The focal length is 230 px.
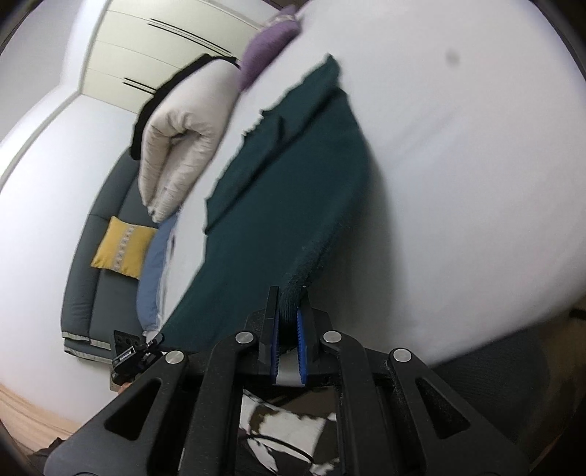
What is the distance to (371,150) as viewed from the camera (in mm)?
236

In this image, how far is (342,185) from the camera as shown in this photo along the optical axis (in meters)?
0.25

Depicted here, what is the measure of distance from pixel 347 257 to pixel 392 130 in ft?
0.51

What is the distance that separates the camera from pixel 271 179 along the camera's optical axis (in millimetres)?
379

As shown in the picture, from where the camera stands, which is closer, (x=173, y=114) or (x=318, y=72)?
(x=318, y=72)

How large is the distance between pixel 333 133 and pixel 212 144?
0.74 metres

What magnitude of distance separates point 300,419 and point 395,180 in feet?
1.27

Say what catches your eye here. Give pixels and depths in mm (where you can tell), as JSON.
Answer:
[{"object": "grey sofa", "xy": [91, 278]}, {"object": "yellow cushion", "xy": [122, 247], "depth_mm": 1277}, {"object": "rolled beige duvet", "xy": [180, 146], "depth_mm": 941}, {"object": "purple pillow", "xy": [267, 51], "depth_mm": 668}]

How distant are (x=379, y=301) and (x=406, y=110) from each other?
21.6cm

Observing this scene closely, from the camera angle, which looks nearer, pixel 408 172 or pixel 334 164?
pixel 408 172

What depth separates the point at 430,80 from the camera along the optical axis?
0.595ft

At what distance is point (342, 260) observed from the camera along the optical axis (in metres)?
0.23

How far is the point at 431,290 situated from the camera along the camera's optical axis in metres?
0.15

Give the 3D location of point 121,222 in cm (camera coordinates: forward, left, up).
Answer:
(135.3, 125.4, 13.7)

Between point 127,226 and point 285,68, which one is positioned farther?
point 127,226

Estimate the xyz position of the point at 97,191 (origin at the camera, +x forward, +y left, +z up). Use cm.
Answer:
(144.3, 170.8, 44.5)

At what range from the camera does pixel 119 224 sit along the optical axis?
1340 mm

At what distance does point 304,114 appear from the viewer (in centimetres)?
34.2
